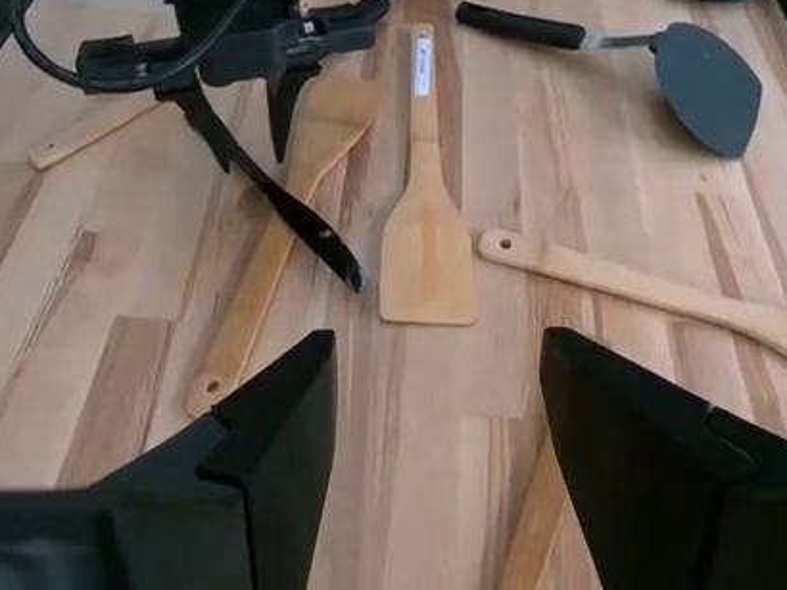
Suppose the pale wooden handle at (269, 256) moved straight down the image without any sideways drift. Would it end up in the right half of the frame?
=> no
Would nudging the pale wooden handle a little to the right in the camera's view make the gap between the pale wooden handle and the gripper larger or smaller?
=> smaller
